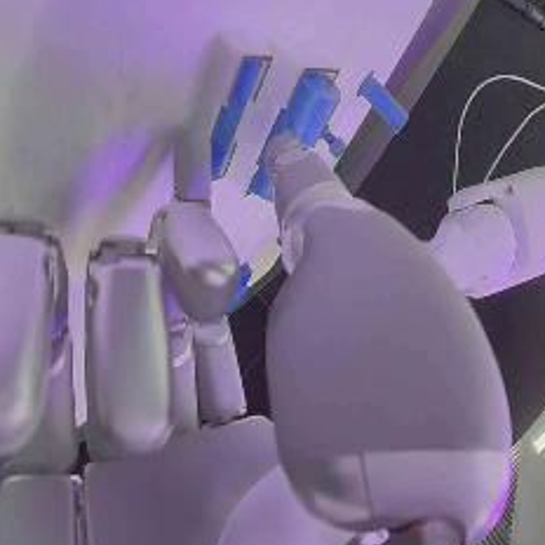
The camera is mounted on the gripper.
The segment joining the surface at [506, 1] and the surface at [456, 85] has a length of 7.3 inches.
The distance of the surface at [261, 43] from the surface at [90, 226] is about 3.7 inches.
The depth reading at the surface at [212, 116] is 5.2 inches.
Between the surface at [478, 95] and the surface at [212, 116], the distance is 26.6 inches.
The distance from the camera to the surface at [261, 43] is 4.8 inches.
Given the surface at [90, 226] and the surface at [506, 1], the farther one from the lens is the surface at [506, 1].
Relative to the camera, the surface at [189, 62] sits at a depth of 3.9 inches.
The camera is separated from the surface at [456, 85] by 22.4 inches.
